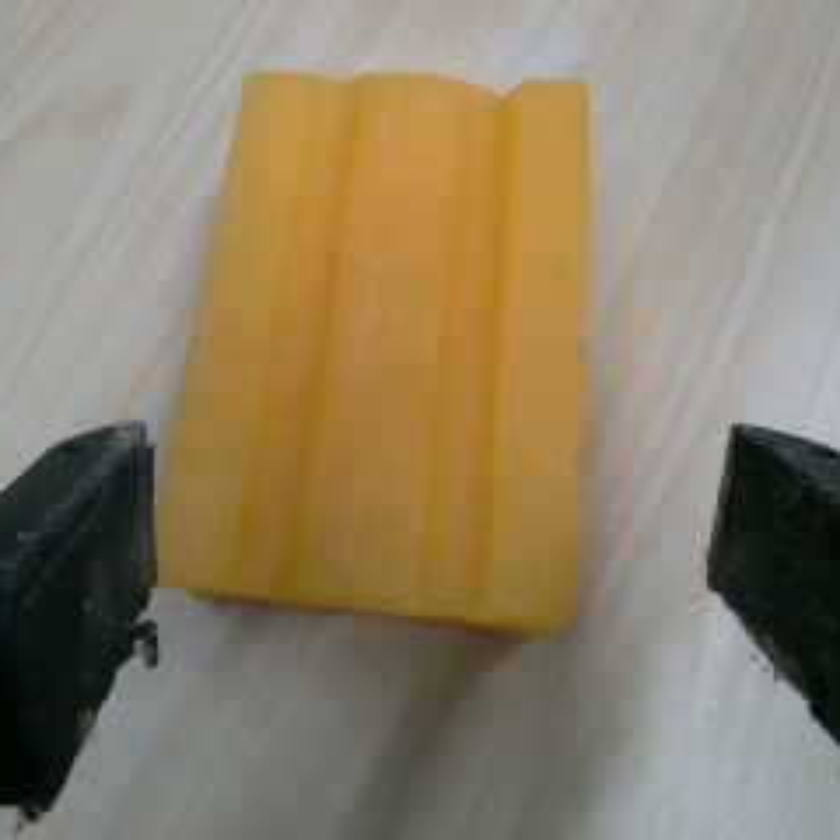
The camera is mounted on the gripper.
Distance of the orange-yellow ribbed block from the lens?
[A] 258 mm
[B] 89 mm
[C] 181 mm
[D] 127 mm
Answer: [D] 127 mm
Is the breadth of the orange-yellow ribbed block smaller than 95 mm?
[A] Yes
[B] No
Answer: [A] Yes
